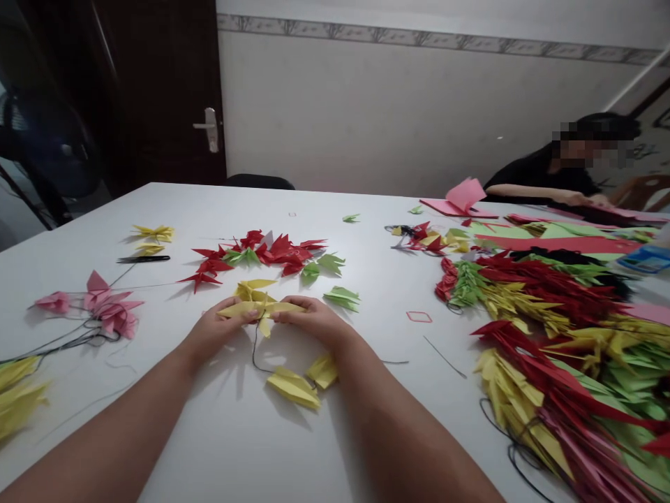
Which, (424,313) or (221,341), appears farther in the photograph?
(424,313)

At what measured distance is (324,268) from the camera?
0.503 meters

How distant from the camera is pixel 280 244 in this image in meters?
0.521

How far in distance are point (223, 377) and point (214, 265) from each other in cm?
25.4

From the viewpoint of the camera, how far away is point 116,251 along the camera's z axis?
39.6 cm

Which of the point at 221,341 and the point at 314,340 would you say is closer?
the point at 221,341

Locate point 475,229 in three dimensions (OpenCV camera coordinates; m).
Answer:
(0.480, -0.105, 0.954)

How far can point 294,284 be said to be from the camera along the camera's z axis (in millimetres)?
440

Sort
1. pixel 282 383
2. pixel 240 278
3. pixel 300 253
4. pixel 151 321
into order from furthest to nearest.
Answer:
1. pixel 300 253
2. pixel 240 278
3. pixel 151 321
4. pixel 282 383

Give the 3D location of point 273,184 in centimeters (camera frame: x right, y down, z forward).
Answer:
(-36.3, -53.7, 128.6)

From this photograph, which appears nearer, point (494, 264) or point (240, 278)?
point (240, 278)

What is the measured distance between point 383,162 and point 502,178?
0.785m

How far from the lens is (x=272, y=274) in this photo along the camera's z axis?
0.448 metres

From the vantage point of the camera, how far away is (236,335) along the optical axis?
1.001ft

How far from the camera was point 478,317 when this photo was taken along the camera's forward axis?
482 millimetres

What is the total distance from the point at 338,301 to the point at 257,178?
4.179 feet

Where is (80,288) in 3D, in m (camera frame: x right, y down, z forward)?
(-0.456, 0.090, 0.295)

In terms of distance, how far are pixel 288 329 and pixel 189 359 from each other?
0.482 feet

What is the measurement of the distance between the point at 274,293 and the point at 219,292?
4.17 inches

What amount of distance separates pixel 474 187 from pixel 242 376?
1.178 m

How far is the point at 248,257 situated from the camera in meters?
0.463

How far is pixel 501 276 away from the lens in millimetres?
545

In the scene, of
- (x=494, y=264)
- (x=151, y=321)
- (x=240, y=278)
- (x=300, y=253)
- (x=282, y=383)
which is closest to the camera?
(x=282, y=383)
